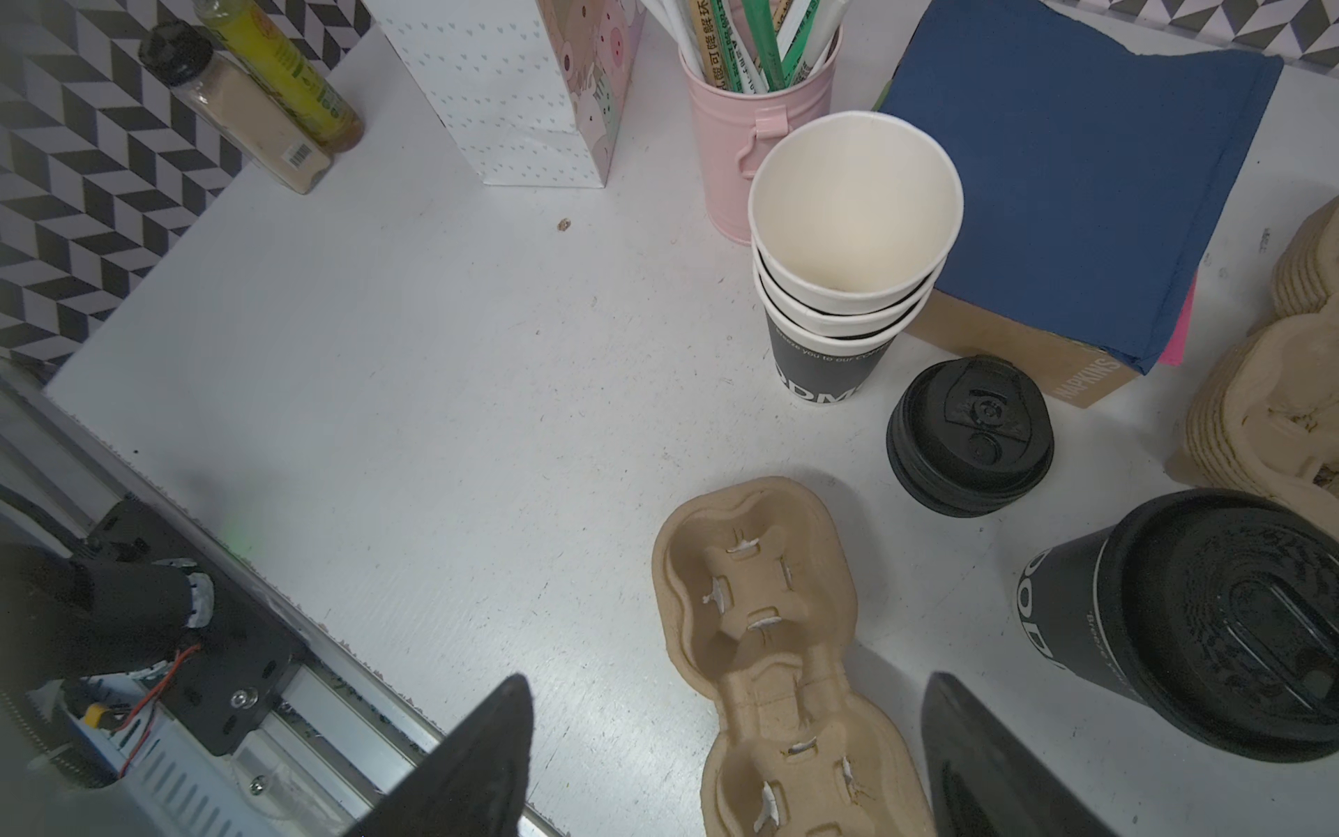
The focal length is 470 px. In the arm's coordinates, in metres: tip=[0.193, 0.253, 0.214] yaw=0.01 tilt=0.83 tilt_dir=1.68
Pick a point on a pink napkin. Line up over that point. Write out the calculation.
Pink napkin: at (1178, 333)
Spot straight below the gripper: (738, 652)
Error right in the picture: about 0.256 m
Error up in the picture: about 0.159 m
Picture right, in the arm's axes = (cos(yaw), sin(yaw)) = (cos(0.01), sin(0.01)) = (1.000, 0.010)
Picture up, in the arm's axes = (-sin(yaw), cos(yaw)) = (-0.010, 1.000)
Move = error right * picture right + error up * picture up = 0.256 * (1.000, 0.010) + 0.159 * (-0.010, 1.000) = (0.254, 0.162) m
New position = tip + move = (0.193, 0.253) + (0.254, 0.162) = (0.447, 0.415) m
Length of the move = sqrt(0.254^2 + 0.162^2) = 0.301 m
Lined up before the move (within 0.02 m)? 0.301 >= 0.02, so no
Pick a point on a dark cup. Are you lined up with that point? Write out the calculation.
Dark cup: at (1196, 622)
Spot straight below the gripper: (738, 652)
Error right in the picture: about 0.161 m
Error up in the picture: about 0.014 m
Picture right, in the arm's axes = (cos(yaw), sin(yaw)) = (cos(0.01), sin(0.01)) = (1.000, 0.010)
Picture up, in the arm's axes = (-sin(yaw), cos(yaw)) = (-0.010, 1.000)
Move = error right * picture right + error up * picture up = 0.161 * (1.000, 0.010) + 0.014 * (-0.010, 1.000) = (0.161, 0.016) m
New position = tip + move = (0.193, 0.253) + (0.161, 0.016) = (0.354, 0.269) m
Length of the move = sqrt(0.161^2 + 0.016^2) = 0.162 m
Lined up (within 0.02 m)? 0.162 >= 0.02, so no
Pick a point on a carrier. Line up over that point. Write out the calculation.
Carrier: at (753, 630)
Spot straight below the gripper: (738, 652)
Error right in the picture: about 0.009 m
Error up in the picture: about 0.010 m
Picture right, in the arm's axes = (cos(yaw), sin(yaw)) = (cos(0.01), sin(0.01)) = (1.000, 0.010)
Picture up, in the arm's axes = (-sin(yaw), cos(yaw)) = (-0.010, 1.000)
Move = error right * picture right + error up * picture up = 0.009 * (1.000, 0.010) + 0.010 * (-0.010, 1.000) = (0.009, 0.010) m
New position = tip + move = (0.193, 0.253) + (0.009, 0.010) = (0.202, 0.263) m
Length of the move = sqrt(0.009^2 + 0.010^2) = 0.013 m
Lined up before the move (within 0.02 m)? 0.013 < 0.02, so yes
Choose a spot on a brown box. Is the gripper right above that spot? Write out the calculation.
Brown box: at (1015, 340)
Spot straight below the gripper: (738, 652)
Error right in the picture: about 0.168 m
Error up in the picture: about 0.160 m
Picture right, in the arm's axes = (cos(yaw), sin(yaw)) = (cos(0.01), sin(0.01)) = (1.000, 0.010)
Picture up, in the arm's axes = (-sin(yaw), cos(yaw)) = (-0.010, 1.000)
Move = error right * picture right + error up * picture up = 0.168 * (1.000, 0.010) + 0.160 * (-0.010, 1.000) = (0.166, 0.162) m
New position = tip + move = (0.193, 0.253) + (0.166, 0.162) = (0.359, 0.415) m
Length of the move = sqrt(0.166^2 + 0.162^2) = 0.232 m
Lined up (within 0.02 m)? 0.232 >= 0.02, so no
